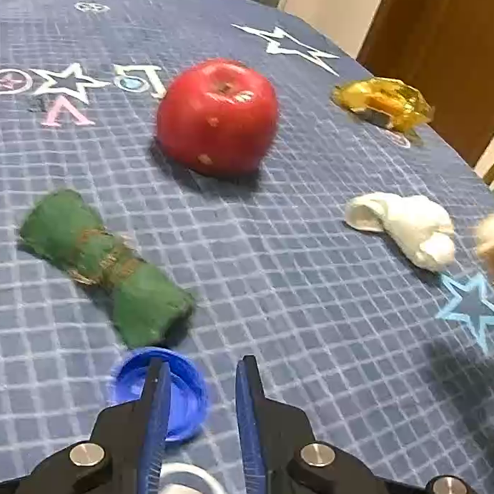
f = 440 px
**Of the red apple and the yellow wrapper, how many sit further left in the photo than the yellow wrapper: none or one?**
one

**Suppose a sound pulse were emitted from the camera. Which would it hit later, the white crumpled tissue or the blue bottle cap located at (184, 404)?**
the white crumpled tissue

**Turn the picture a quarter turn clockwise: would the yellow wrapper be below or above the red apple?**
below

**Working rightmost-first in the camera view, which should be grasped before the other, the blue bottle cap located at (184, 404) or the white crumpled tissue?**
the white crumpled tissue

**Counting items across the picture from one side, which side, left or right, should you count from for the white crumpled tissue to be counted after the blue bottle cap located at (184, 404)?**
left

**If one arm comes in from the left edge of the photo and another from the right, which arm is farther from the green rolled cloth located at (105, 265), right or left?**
right

